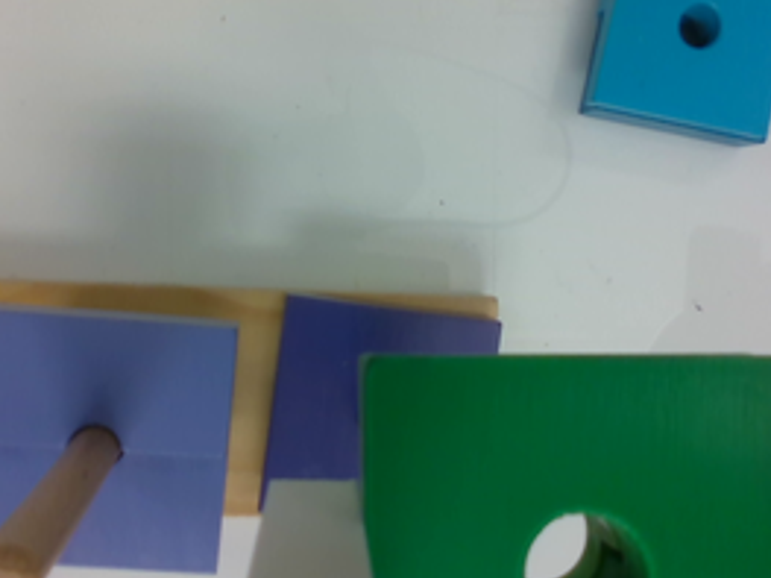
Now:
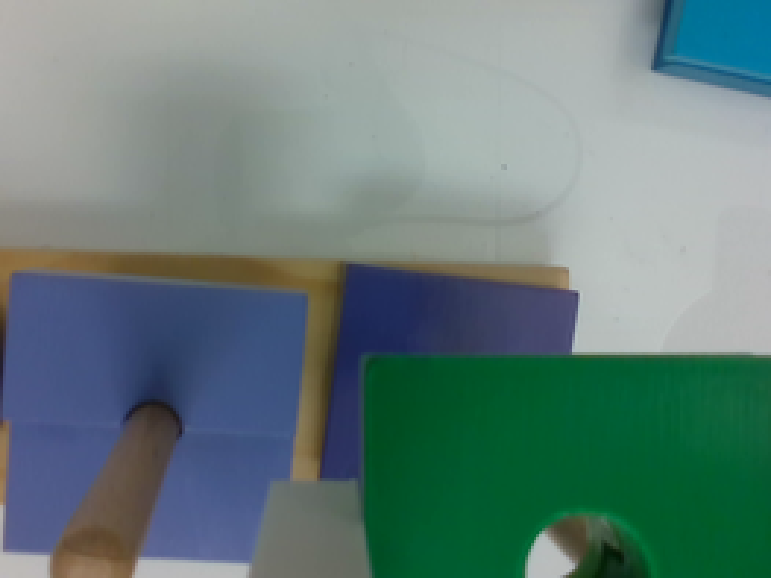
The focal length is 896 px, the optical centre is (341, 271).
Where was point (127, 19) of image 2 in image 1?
[89, 66]
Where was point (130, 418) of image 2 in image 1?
[73, 440]
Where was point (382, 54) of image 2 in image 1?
[327, 98]
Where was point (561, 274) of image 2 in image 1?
[490, 303]
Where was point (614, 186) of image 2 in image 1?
[544, 221]
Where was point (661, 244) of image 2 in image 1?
[588, 275]
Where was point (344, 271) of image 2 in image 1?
[285, 302]
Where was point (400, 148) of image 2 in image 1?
[343, 185]
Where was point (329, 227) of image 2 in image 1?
[278, 258]
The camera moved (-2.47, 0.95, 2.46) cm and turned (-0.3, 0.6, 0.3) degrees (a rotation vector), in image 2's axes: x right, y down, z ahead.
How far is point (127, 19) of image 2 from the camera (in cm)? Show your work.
Match in image 1: (89, 66)
Lens distortion: small
Without the rotation = (89, 66) rotated by (0.3, -0.6, -0.3) degrees = (77, 62)
Shift in x = 77 - 127 = -50 px
Pixels from centre = 77 - 341 = -264 px
Depth = (focal length · move right - pixels from centre · move ahead) / shift = (896 · (-2.47) - (-264) · 2.46) / (-50) = (-2213.12 - (-649.44)) / (-50) = -1563.68 / (-50) = 31.3 cm
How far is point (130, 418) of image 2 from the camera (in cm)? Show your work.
Match in image 1: (73, 440)
Lens distortion: small
Without the rotation = (73, 440) rotated by (0.3, -0.6, -0.3) degrees = (64, 437)
Shift in x = 64 - 130 = -66 px
Pixels from centre = 64 - 341 = -277 px
Depth = (focal length · move right - pixels from centre · move ahead) / shift = (896 · (-2.47) - (-277) · 2.46) / (-66) = (-2213.12 - (-681.42)) / (-66) = -1531.7 / (-66) = 23.2 cm
